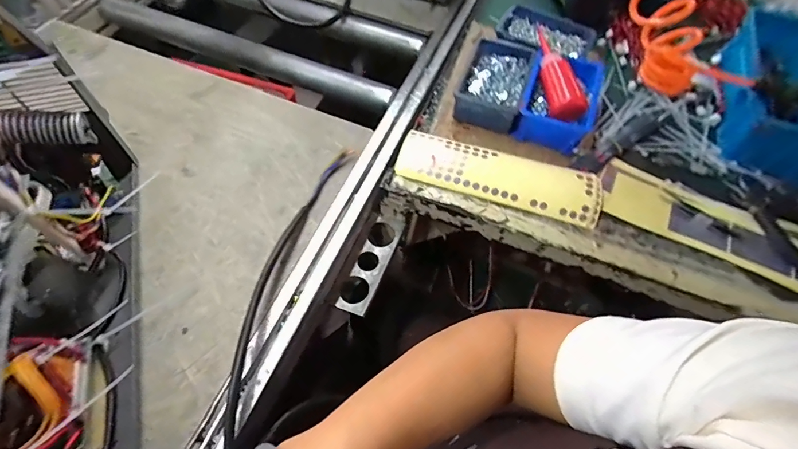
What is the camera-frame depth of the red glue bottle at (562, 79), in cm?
60.9
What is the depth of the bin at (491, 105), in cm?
61.4
